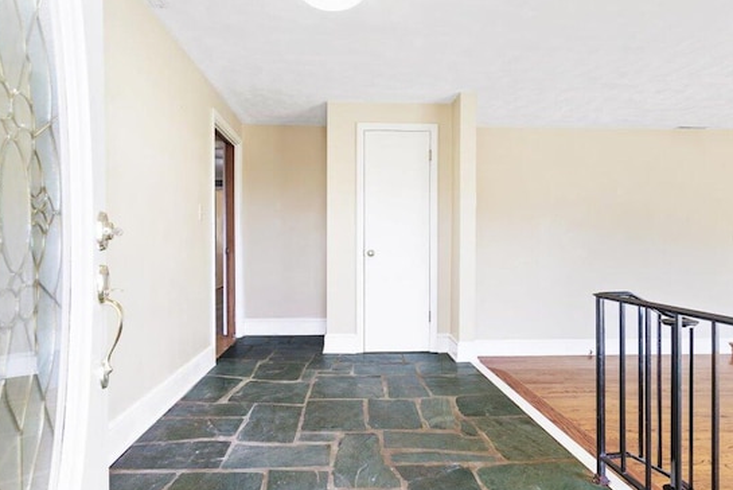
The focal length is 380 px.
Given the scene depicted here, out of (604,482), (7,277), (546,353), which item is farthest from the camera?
(546,353)

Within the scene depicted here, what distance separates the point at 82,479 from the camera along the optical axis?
2.34 ft

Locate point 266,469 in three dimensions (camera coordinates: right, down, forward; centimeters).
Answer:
(-44, 98, 166)

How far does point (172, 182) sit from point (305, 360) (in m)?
1.78

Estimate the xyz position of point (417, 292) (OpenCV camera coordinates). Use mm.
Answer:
(471, 443, 3536)

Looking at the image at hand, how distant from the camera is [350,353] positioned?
343 centimetres

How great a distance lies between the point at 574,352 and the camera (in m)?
4.09

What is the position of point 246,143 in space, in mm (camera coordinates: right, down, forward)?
(-1299, -1099, 4078)

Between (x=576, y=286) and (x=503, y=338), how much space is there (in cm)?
98

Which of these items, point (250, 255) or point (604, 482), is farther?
point (250, 255)

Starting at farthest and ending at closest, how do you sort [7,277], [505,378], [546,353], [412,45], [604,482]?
[546,353]
[505,378]
[412,45]
[604,482]
[7,277]

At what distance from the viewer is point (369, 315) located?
11.5 feet

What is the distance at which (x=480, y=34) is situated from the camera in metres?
2.33

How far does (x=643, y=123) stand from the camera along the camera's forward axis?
155 inches

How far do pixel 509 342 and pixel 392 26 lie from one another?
3.23 m

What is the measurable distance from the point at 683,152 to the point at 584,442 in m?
3.79

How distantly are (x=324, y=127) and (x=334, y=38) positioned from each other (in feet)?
5.96

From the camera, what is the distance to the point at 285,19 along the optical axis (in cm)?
213

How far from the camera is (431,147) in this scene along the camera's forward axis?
3500 mm

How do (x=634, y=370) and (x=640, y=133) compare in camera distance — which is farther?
(x=640, y=133)

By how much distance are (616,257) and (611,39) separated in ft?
8.42

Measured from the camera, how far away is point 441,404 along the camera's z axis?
2.37m

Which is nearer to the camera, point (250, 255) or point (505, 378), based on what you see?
point (505, 378)
